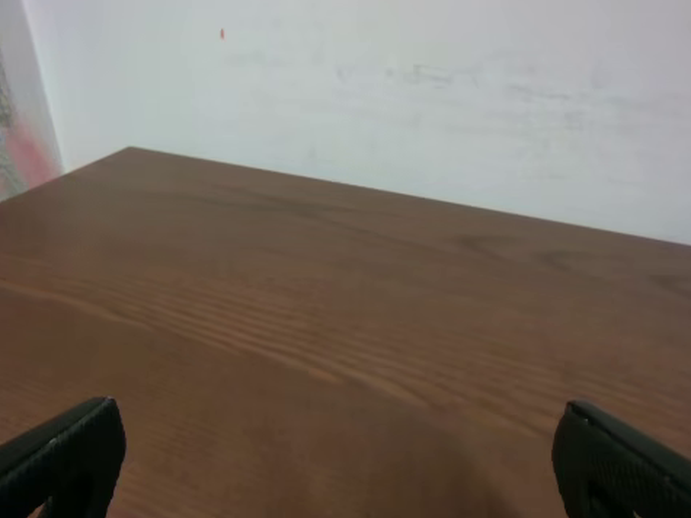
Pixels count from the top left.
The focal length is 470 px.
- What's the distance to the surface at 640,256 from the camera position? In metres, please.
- 0.521 m.
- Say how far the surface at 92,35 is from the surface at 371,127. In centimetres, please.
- 45.6 cm.
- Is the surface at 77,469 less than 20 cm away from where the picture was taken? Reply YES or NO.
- YES.
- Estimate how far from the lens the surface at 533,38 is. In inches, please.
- 21.2 in.
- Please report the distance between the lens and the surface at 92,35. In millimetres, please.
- 705 mm.
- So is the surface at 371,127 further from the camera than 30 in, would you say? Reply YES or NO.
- NO.
